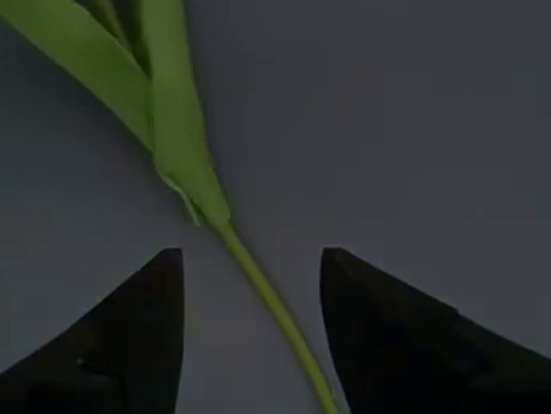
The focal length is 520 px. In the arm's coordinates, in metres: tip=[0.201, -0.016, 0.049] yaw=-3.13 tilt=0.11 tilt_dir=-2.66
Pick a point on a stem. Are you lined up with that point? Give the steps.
Stem: pixel (227, 232)
Spot straight below the gripper: (224, 190)
Error right in the picture ≈ 0.001 m
Error up in the picture ≈ -0.014 m
Picture right, in the arm's axes = (cos(yaw), sin(yaw)) = (cos(-3.13), sin(-3.13)) = (-1.000, -0.012)
Picture up, in the arm's axes = (-sin(yaw), cos(yaw)) = (0.012, -1.000)
Move = error right × picture right + error up × picture up = 0.001 × (-1.000, -0.012) + (-0.014) × (0.012, -1.000) = (-0.001, 0.014) m
Target = tip + move = (0.201, -0.016) + (-0.001, 0.014) = (0.200, -0.002) m
Length of the move = √((-0.001)² + 0.014²) = 0.014 m
Lined up (within 0.02 m)? 0.014 < 0.02, so yes
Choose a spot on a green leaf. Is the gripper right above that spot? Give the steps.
Green leaf: pixel (39, 11)
Spot straight below the gripper: (224, 190)
Error right in the picture ≈ -0.047 m
Error up in the picture ≈ 0.053 m
Picture right, in the arm's axes = (cos(yaw), sin(yaw)) = (cos(-3.13), sin(-3.13)) = (-1.000, -0.012)
Picture up, in the arm's axes = (-sin(yaw), cos(yaw)) = (0.012, -1.000)
Move = error right × picture right + error up × picture up = -0.047 × (-1.000, -0.012) + 0.053 × (0.012, -1.000) = (0.048, -0.052) m
Target = tip + move = (0.201, -0.016) + (0.048, -0.052) = (0.249, -0.068) m
Length of the move = √(0.048² + (-0.052)²) = 0.071 m
Lined up (within 0.02 m)? 0.071 ≥ 0.02, so no
